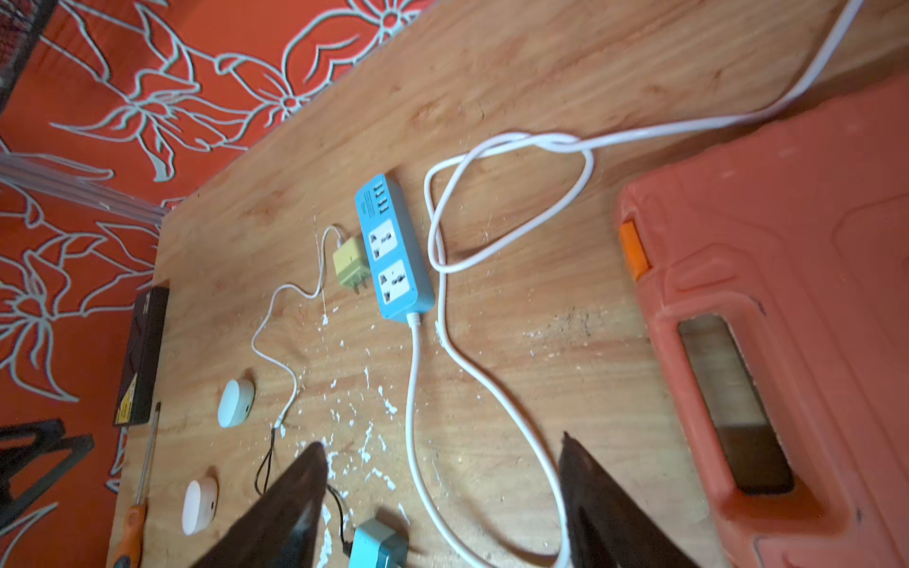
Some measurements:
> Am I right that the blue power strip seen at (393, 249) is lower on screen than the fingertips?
No.
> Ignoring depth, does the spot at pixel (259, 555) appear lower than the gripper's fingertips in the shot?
Yes.
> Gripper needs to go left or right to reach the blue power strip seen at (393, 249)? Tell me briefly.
Left, I think.
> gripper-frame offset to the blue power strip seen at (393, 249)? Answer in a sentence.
The gripper should go 5.7 cm left, 3.8 cm down and 25.2 cm forward.
